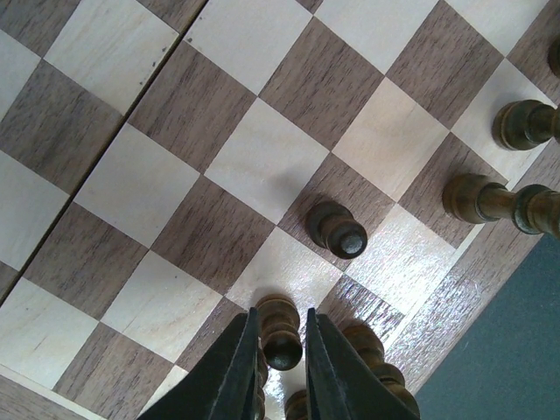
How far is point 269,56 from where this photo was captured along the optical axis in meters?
0.108

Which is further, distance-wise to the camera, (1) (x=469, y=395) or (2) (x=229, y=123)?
(1) (x=469, y=395)

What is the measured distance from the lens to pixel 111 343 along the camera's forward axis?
4.61 inches

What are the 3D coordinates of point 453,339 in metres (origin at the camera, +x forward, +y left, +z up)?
(0.131, -0.066, -0.049)

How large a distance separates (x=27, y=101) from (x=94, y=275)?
0.188ft

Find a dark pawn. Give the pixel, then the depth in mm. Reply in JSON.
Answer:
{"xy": [282, 339], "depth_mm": 99}

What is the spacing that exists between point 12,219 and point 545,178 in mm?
183

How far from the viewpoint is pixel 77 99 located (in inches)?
4.10

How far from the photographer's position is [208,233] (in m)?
0.114

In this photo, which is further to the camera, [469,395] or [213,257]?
[469,395]

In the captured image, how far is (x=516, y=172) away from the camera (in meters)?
0.122

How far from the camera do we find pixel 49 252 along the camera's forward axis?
110 millimetres

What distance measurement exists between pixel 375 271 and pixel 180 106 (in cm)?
8.6

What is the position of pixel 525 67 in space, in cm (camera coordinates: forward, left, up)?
(11.7, -8.4, 4.9)

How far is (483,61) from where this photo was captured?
0.377ft

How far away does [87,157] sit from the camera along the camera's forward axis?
107 millimetres

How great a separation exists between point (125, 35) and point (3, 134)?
0.048 metres
